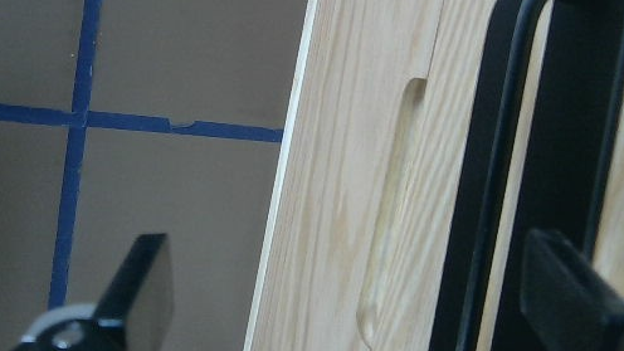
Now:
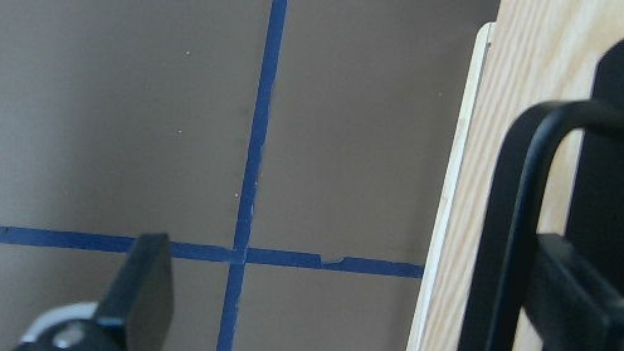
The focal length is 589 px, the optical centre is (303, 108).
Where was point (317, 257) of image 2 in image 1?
[166, 121]
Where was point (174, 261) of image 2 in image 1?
[5, 124]
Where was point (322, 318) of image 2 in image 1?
[173, 184]
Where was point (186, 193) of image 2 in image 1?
[15, 51]
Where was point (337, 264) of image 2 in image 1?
[187, 128]
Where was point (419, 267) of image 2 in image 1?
[276, 131]
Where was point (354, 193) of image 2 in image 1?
[203, 55]
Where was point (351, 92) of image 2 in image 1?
out of view
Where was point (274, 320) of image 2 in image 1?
[122, 185]
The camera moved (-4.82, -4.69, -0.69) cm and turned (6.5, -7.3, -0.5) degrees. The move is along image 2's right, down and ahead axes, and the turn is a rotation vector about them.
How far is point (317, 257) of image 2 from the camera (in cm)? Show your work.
Same point in image 1: (166, 121)
Lens distortion: small
Corrected for the turn = (166, 121) rotated by (-6.5, 7.3, 0.5) degrees = (242, 187)
Parallax in x = 242 - 317 = -75 px
Pixels from centre = 242 - 303 = -61 px
Depth = (focal length * move right - pixels from centre * move ahead) / parallax = (589 * (-4.82) - (-61) * (-0.69)) / (-75) = (-2838.98 - 42.09) / (-75) = -2881.07 / (-75) = 38.4 cm
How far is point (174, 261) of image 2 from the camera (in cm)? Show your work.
Same point in image 1: (5, 124)
Lens distortion: small
Corrected for the turn = (5, 124) rotated by (-6.5, 7.3, 0.5) degrees = (91, 187)
Parallax in x = 91 - 174 = -83 px
Pixels from centre = 91 - 303 = -212 px
Depth = (focal length * move right - pixels from centre * move ahead) / parallax = (589 * (-4.82) - (-212) * (-0.69)) / (-83) = (-2838.98 - 146.28) / (-83) = -2985.26 / (-83) = 36.0 cm
